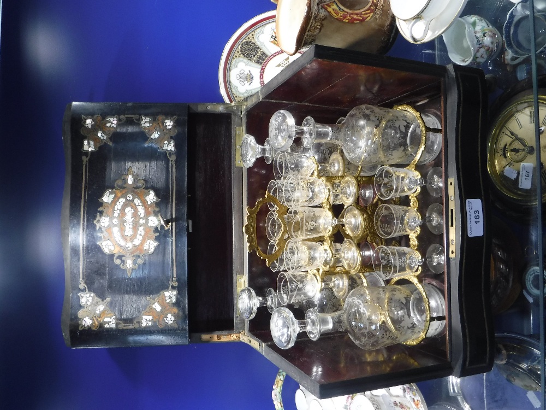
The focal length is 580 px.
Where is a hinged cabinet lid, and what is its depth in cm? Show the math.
Location: (124, 224)
Opposite edges: (124, 345), (126, 104)
Apparent span = √((126 - 124)² + (345 - 104)²) = 241 px
True span ≈ 32.6 cm
Distance from the camera = focal length × true span / apparent span = 580 × 32.6 / 241 = 78.5 cm
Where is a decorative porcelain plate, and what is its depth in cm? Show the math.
Location: (251, 58)
Opposite edges: (226, 101), (275, 11)
Apparent span = √((275 - 226)² + (101 - 11)²) = 102 px
True span ≈ 17.1 cm
Distance from the camera = focal length × true span / apparent span = 580 × 17.1 / 102 = 97.2 cm
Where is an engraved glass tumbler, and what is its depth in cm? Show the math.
Location: (395, 261)
Opposite edges: (373, 262), (422, 259)
Apparent span = √((422 - 373)² + (262 - 259)²) = 49 px
True span ≈ 5.5 cm
Distance from the camera = focal length × true span / apparent span = 580 × 5.5 / 49 = 65.1 cm
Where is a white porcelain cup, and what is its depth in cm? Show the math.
Location: (472, 40)
Opposite edges: (443, 39), (502, 42)
Apparent span = √((502 - 443)² + (42 - 39)²) = 59 px
True span ≈ 7.0 cm
Distance from the camera = focal length × true span / apparent span = 580 × 7.0 / 59 = 68.8 cm
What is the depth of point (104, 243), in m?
0.779
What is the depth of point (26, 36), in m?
0.944
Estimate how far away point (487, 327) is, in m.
0.603
